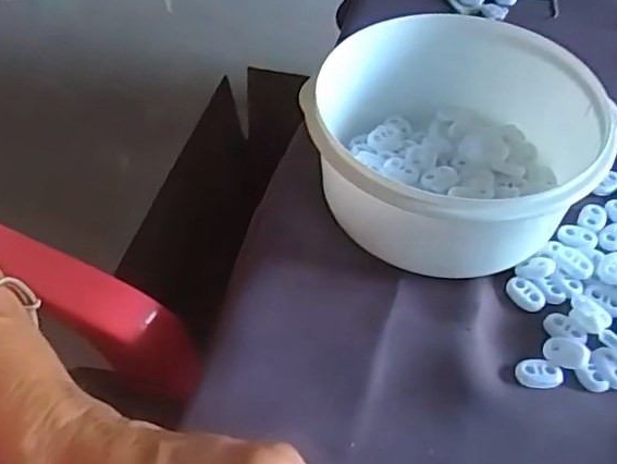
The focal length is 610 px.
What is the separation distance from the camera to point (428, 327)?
0.319 meters

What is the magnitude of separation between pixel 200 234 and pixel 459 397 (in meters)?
0.492

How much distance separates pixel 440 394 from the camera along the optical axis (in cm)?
29.7

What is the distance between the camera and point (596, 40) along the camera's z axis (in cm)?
49.8

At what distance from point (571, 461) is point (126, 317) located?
24.9 centimetres

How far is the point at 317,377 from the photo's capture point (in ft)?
1.003

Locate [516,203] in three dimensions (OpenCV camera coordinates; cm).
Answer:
(9.6, -1.3, 28.2)

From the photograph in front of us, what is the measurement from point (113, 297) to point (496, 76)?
10.93 inches

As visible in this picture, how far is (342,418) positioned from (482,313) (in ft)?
0.311

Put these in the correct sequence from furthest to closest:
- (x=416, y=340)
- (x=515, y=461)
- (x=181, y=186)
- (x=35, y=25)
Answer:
(x=35, y=25), (x=181, y=186), (x=416, y=340), (x=515, y=461)

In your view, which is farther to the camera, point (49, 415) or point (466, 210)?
point (466, 210)

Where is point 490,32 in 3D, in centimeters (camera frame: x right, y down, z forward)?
(11.2, -12.3, 37.5)

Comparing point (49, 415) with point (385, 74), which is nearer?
point (49, 415)

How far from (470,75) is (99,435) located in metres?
0.313

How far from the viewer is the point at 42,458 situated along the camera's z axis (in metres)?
0.200

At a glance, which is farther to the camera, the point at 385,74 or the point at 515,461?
the point at 385,74

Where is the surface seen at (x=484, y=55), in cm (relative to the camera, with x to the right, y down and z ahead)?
(11.2, -11.2, 38.7)

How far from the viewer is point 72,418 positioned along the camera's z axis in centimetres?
21.0

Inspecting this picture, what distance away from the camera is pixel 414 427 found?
28.8 cm

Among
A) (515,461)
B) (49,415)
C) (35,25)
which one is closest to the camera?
(49,415)

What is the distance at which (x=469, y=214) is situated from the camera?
281 mm

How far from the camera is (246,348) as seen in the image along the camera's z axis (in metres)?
0.320

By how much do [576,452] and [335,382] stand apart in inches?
4.60
